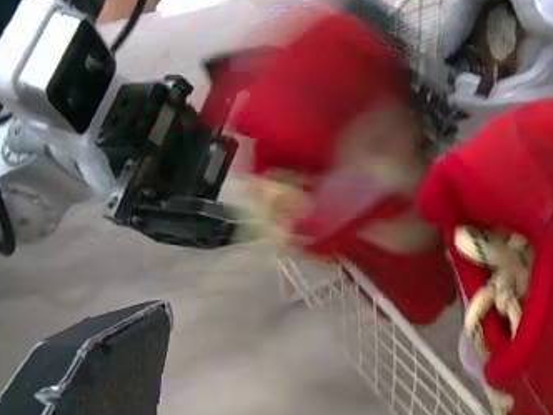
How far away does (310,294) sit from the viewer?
1.244 feet

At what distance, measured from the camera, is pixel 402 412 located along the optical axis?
311 mm

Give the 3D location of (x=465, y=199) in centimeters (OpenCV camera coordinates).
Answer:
(4.8, -0.2, 16.3)

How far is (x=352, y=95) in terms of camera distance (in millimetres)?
221

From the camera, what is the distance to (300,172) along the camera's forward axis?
22.7 cm

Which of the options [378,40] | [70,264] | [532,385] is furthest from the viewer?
[70,264]

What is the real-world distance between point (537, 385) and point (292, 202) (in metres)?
0.104

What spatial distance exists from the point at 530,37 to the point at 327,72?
6.8 cm

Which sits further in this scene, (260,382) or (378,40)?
(260,382)

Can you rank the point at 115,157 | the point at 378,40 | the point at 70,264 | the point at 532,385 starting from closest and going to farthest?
the point at 532,385 → the point at 378,40 → the point at 115,157 → the point at 70,264

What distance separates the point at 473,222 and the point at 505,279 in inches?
0.68

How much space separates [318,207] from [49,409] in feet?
0.536

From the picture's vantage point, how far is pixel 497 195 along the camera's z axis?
15.7 cm

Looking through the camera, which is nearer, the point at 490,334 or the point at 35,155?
the point at 490,334

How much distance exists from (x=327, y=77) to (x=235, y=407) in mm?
185

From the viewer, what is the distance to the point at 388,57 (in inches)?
8.83

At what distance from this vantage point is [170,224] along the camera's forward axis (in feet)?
1.007

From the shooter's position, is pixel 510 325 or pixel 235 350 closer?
pixel 510 325

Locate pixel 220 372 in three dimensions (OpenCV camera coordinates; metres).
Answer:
(-0.030, 0.088, 0.346)

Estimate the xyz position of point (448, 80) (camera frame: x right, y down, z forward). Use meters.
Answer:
(0.066, -0.048, 0.245)

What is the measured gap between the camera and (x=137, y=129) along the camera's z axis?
1.011 ft

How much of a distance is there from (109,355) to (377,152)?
0.155 meters

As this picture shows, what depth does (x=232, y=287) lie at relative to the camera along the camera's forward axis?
393 mm
